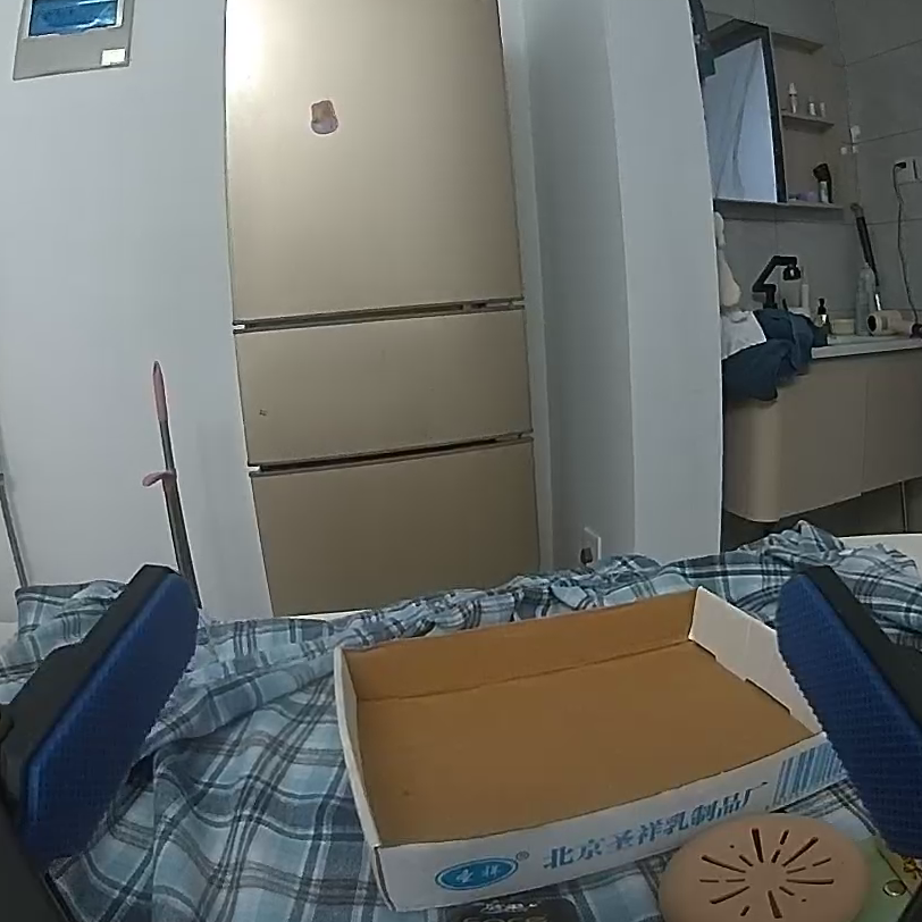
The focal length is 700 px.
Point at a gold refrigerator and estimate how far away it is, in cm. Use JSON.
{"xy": [366, 106], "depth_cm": 117.1}
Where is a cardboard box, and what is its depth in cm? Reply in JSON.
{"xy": [518, 756], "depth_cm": 32.5}
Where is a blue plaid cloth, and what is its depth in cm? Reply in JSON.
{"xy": [220, 890], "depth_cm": 21.6}
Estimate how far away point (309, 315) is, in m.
1.169
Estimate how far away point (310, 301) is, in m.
1.169
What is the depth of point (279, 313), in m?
1.154
